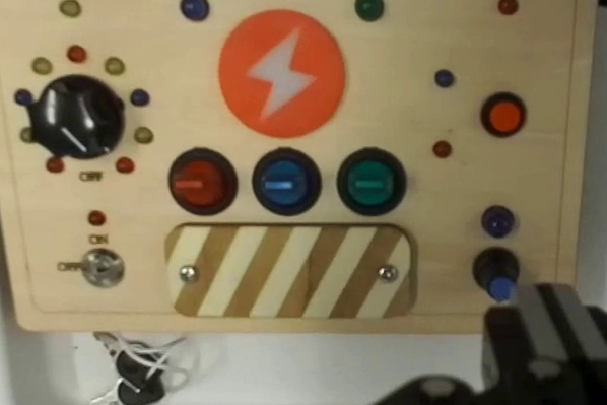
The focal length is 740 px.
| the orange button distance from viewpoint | 9.5 in |
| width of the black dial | 1.2 in |
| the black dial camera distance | 9.4 in |
